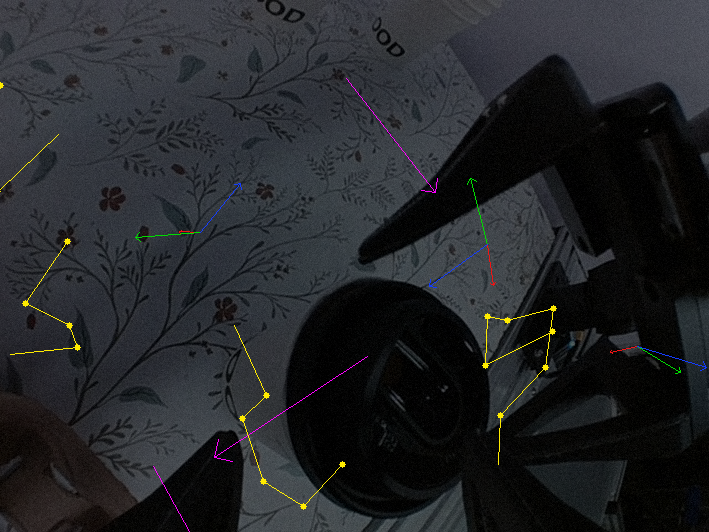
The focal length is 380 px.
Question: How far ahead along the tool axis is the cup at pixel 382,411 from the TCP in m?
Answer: around 0.015 m

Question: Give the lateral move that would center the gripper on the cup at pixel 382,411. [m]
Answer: 0.009 m to the right

